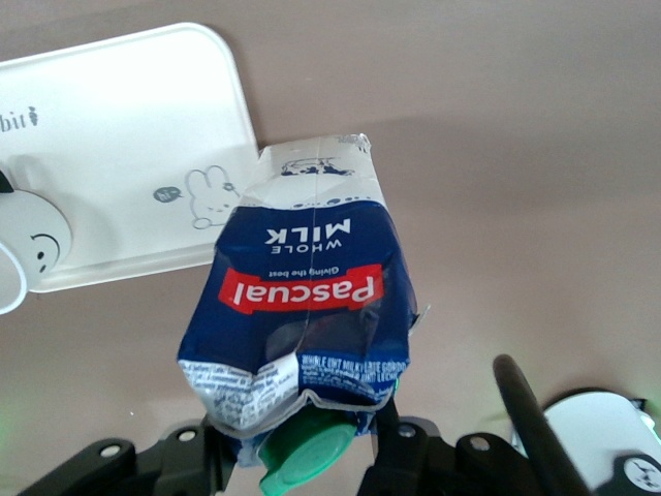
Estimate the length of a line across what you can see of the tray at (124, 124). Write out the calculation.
Physical size ≈ 24.0 cm
Edges: (13, 183), (252, 130)
Size in pixels = √((252 − 13)² + (183 − 130)²) = 245 px
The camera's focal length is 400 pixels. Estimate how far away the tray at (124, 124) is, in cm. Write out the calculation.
Depth = focal length × physical size / size in pixels = 400 × 24.0 / 245 = 39.2 cm
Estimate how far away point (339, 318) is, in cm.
11.1
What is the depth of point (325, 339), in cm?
10.5
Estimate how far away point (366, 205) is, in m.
0.159
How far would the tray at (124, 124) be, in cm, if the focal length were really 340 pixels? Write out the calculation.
Depth = focal length × physical size / size in pixels = 340 × 24.0 / 245 = 33.3 cm
